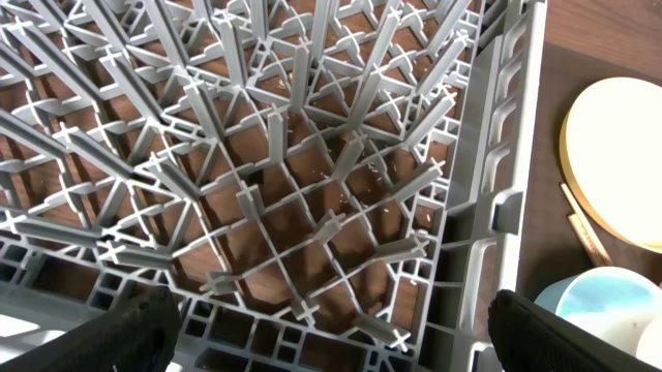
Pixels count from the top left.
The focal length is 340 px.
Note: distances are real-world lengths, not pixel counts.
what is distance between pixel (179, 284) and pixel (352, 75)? roughly 233 mm
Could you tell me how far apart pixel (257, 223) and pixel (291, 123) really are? roughly 95 mm
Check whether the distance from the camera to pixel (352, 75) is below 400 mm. yes
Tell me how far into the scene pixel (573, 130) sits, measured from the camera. roughly 335 mm
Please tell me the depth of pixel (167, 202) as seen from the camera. roughly 267 mm
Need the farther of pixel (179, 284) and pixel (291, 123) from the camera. pixel (291, 123)
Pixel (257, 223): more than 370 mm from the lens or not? no
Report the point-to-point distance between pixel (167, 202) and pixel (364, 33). roughly 235 mm
